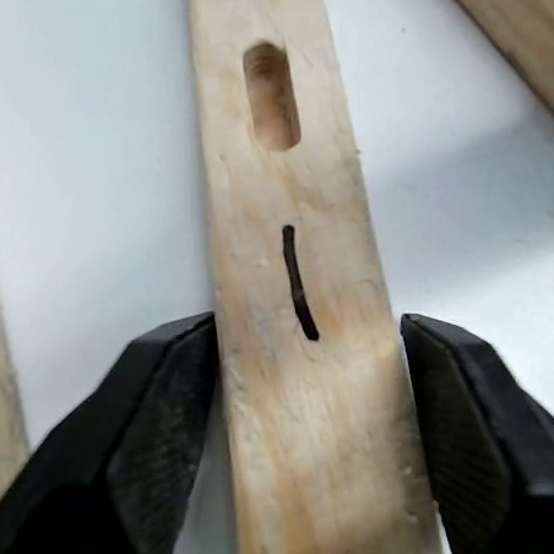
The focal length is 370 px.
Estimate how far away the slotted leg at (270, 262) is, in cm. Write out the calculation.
Physical size ≈ 3.9 cm
Edge pixels: (212, 269), (377, 252)
Apparent size = √((377 - 212)² + (269 - 252)²) = 166 px
Depth = focal length × physical size / apparent size = 370 × 3.9 / 166 = 8.7 cm
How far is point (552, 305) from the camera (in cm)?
10.4
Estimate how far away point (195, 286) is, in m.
0.104
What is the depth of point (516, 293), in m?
0.105
